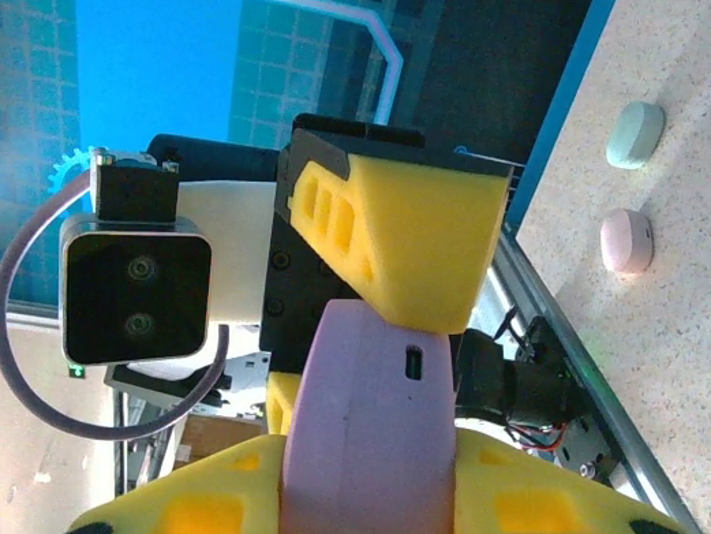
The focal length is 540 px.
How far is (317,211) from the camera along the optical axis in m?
0.126

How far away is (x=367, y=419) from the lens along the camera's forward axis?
0.080m

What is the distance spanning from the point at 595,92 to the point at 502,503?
613 millimetres

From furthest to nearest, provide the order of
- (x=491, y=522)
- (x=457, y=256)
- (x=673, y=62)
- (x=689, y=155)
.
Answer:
(x=673, y=62), (x=689, y=155), (x=457, y=256), (x=491, y=522)

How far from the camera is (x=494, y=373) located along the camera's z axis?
1.632 ft

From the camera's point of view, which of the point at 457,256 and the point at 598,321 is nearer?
the point at 457,256

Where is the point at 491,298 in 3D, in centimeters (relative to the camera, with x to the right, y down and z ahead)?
(19.4, 4.5, 75.9)

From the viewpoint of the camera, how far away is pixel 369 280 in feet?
0.337

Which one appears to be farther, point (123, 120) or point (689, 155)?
point (123, 120)

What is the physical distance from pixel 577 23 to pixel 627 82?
177mm

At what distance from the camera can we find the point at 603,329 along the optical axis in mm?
499

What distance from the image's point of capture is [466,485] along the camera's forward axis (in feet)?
0.236

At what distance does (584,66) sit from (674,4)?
0.508 feet

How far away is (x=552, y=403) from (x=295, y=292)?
416 millimetres

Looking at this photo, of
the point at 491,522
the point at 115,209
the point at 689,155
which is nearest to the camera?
the point at 491,522

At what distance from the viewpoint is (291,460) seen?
75 mm

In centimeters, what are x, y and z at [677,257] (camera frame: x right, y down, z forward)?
(25.9, -0.8, 42.4)

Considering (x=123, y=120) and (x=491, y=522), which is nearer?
(x=491, y=522)

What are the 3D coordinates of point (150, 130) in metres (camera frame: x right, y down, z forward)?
(-0.271, -0.181, 0.706)

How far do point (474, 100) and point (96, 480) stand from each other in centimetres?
492.7

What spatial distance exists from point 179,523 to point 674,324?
0.441 metres

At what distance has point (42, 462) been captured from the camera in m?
4.002

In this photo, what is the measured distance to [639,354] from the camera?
44.7 cm
